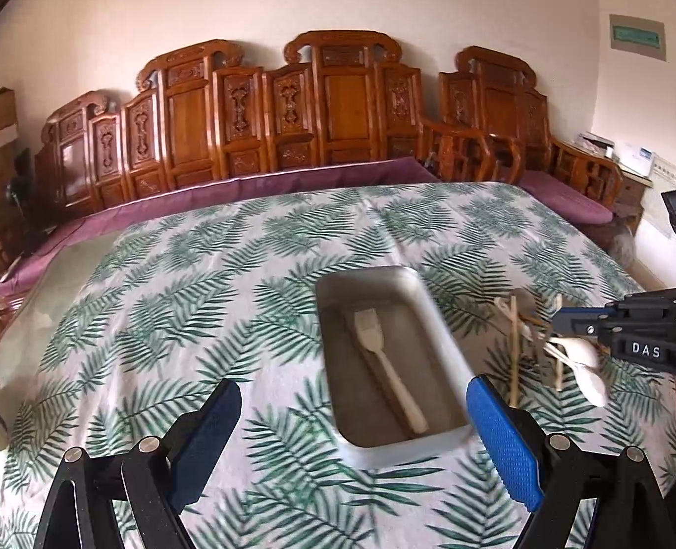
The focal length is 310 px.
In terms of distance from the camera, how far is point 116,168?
3.662 ft

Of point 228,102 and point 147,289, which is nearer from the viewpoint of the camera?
point 147,289

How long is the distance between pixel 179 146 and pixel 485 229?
1268 millimetres

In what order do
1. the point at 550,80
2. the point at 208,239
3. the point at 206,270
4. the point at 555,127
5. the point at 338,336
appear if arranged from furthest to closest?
the point at 555,127
the point at 550,80
the point at 208,239
the point at 206,270
the point at 338,336

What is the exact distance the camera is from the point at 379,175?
3.667 feet

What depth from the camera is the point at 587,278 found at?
0.412 m

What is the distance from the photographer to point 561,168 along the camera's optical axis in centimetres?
125.1

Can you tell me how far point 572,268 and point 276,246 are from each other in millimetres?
535

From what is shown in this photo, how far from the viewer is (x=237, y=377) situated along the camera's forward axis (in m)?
0.296

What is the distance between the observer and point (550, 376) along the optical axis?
267 millimetres

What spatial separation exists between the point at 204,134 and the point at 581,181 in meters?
1.793

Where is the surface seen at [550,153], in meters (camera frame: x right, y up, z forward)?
(1.154, 0.702, 1.289)

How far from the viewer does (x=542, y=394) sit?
25.3 cm

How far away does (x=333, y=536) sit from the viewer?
0.167 meters

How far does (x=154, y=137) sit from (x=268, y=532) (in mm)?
1482

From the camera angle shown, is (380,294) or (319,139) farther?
(319,139)

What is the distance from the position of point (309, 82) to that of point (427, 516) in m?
1.414

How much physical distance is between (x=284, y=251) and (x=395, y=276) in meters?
0.213

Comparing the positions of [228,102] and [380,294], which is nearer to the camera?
[380,294]

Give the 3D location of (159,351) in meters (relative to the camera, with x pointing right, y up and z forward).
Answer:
(-0.225, -0.092, 0.326)

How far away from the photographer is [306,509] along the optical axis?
187 millimetres

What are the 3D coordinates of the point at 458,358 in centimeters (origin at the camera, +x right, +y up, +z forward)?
(10.6, -7.3, 24.6)

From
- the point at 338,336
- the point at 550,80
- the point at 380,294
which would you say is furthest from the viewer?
the point at 550,80
